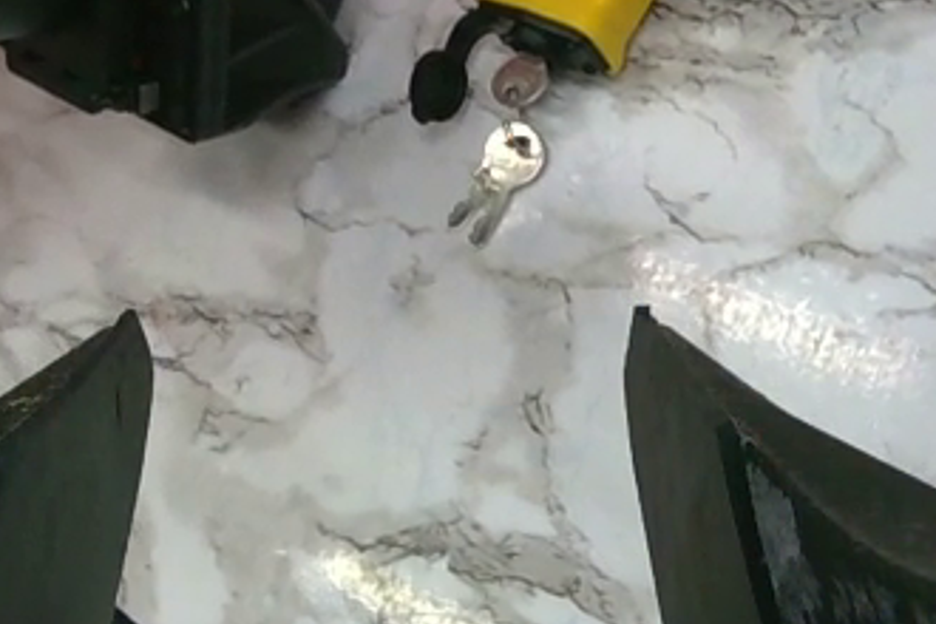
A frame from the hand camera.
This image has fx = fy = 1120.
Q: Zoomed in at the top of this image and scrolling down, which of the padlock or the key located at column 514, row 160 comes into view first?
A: the padlock
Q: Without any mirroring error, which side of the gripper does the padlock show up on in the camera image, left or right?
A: right
